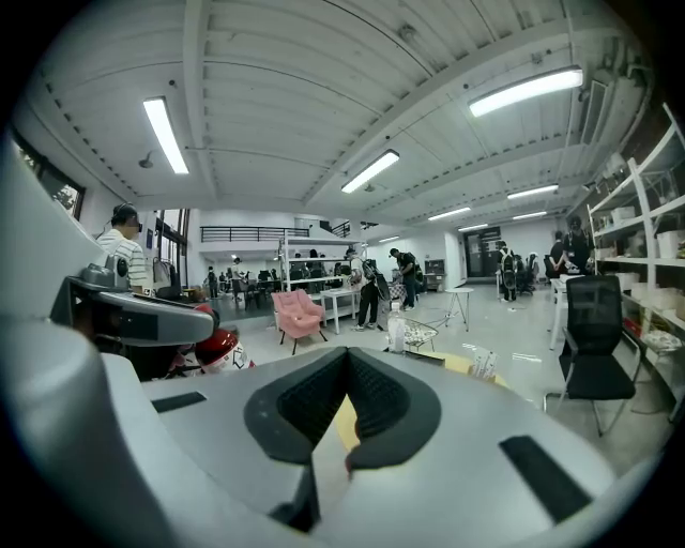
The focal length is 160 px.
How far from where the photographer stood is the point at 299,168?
2482 millimetres

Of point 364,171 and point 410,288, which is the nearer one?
point 364,171

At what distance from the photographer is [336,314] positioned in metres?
2.932

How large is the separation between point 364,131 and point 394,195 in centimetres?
230.5

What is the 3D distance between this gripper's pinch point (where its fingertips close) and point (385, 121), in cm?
225.4

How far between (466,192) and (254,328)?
19.908ft

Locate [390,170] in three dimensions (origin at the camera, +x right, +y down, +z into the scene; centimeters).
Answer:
(81.4, -183.6, 269.0)

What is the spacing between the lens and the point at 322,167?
7.816 feet

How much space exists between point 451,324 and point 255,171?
4476 mm

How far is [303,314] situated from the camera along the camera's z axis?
2.723 meters

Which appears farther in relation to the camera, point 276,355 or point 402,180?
point 402,180

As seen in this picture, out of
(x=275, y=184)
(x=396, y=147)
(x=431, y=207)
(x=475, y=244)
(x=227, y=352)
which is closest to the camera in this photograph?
(x=227, y=352)

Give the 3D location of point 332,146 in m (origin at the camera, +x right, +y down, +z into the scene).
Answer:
(-0.204, -1.785, 2.009)

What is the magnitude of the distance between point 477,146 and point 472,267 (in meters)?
4.936

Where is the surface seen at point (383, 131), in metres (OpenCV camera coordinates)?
(0.438, -1.624, 1.536)

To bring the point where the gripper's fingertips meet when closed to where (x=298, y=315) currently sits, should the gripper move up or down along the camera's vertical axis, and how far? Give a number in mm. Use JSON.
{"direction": "down", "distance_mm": 744}

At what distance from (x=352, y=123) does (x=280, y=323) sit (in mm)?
3065

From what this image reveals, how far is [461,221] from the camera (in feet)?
17.083

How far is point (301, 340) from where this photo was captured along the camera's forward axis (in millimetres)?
2647

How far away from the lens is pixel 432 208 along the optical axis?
4546mm

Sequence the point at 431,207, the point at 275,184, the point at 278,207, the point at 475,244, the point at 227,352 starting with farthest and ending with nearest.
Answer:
the point at 475,244
the point at 431,207
the point at 278,207
the point at 275,184
the point at 227,352

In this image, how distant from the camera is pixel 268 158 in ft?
6.891

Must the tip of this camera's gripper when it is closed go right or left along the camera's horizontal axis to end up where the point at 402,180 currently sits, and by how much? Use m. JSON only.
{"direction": "right", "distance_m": 1.193}

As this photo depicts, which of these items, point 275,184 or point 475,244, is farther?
point 475,244

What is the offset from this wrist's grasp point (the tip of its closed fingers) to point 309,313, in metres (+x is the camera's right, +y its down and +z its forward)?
(-0.619, 0.702, 2.578)

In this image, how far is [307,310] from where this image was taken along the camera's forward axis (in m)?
2.733

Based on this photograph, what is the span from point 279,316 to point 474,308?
4128 mm
